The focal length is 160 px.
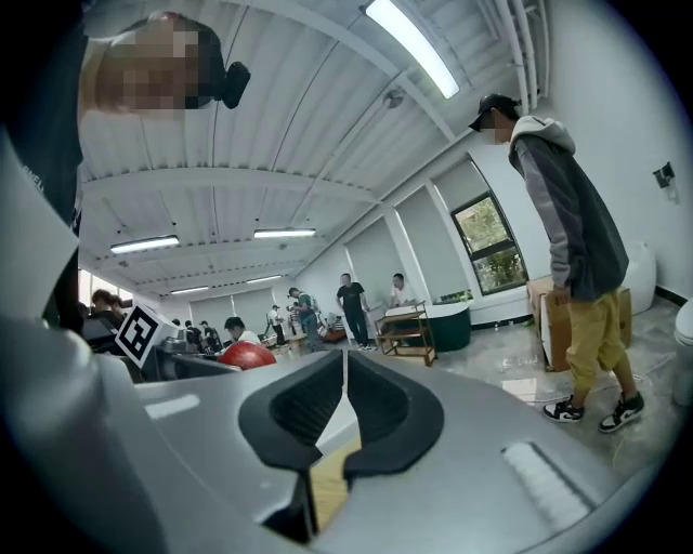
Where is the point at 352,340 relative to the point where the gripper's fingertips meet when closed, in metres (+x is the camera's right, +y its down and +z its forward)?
(0.120, 1.556, 3.498)

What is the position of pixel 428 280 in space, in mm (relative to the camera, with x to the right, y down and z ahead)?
(1422, 183, 2723)

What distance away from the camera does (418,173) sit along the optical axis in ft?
7.98

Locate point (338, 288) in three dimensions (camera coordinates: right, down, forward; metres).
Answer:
(-0.265, 0.518, 4.714)

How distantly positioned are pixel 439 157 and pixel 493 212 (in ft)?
3.88

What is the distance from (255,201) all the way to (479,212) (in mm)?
3337

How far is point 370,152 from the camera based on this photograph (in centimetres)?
193.4

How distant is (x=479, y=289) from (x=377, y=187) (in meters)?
2.40

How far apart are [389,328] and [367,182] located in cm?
238.1

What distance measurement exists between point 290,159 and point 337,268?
3160mm

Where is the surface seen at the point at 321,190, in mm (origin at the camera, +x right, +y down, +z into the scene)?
(-379, -1139, 2204)

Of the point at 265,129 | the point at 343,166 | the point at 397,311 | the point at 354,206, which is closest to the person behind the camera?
the point at 265,129

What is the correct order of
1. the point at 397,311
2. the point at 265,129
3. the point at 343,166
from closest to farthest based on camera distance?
the point at 265,129
the point at 343,166
the point at 397,311

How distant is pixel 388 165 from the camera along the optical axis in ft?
7.40

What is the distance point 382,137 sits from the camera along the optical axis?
1722 millimetres

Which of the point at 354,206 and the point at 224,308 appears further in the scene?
the point at 224,308

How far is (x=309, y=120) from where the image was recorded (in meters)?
1.29

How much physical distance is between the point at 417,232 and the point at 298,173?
84.17 inches

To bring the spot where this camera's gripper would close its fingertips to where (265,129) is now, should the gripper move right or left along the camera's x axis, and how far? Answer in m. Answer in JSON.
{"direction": "left", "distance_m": 0.796}

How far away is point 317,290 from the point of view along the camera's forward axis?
215.48 inches

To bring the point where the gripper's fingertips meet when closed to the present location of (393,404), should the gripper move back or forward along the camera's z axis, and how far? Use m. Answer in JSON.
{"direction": "back", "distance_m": 0.040}

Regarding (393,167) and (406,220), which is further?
(406,220)

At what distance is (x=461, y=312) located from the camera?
1713 mm

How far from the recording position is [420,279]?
9.028ft

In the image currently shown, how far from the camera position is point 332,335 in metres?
4.10

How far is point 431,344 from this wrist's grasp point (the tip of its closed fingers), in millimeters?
2215

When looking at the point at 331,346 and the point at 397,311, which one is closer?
the point at 397,311
